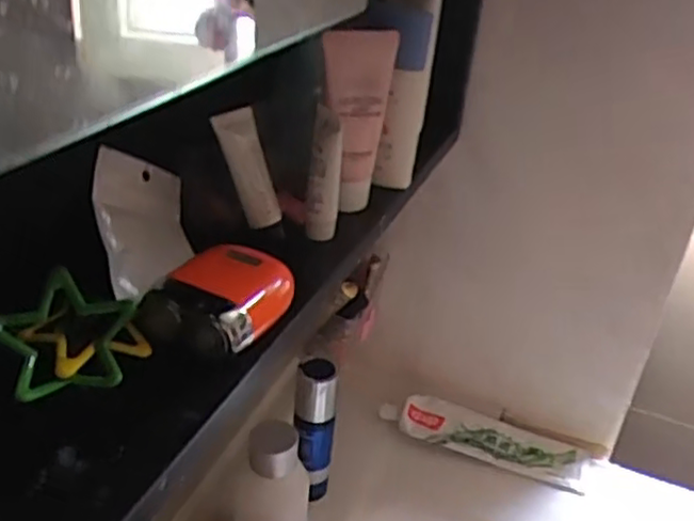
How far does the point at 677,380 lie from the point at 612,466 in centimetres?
43.0

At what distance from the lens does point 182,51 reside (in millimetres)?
1075

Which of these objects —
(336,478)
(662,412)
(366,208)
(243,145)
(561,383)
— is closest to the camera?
(243,145)

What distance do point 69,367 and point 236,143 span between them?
144mm

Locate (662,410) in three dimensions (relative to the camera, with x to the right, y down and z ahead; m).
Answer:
(0.474, 0.225, 1.084)

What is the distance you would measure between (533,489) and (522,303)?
174 mm

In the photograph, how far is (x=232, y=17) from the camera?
0.689m

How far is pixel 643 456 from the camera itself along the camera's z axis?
1.116m

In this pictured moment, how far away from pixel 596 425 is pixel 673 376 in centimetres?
42.1

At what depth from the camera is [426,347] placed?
727 mm

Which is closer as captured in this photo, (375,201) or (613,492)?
(375,201)

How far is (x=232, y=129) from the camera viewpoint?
1.221 ft

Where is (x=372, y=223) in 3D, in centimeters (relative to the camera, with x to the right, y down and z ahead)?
(1.6, -2.2, 43.9)

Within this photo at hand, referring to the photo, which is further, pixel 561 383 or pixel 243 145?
pixel 561 383

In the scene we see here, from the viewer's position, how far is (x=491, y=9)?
0.534 meters

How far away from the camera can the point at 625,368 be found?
0.677 meters

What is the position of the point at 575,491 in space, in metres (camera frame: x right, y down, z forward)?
(0.211, 0.213, 0.666)

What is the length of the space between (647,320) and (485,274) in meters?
0.157

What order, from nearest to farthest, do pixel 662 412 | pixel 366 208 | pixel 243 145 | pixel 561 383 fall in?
pixel 243 145 < pixel 366 208 < pixel 561 383 < pixel 662 412

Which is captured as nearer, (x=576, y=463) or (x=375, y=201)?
(x=375, y=201)

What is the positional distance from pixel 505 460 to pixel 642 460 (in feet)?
1.798

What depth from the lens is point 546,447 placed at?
702mm

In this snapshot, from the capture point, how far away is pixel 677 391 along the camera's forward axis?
1065 millimetres
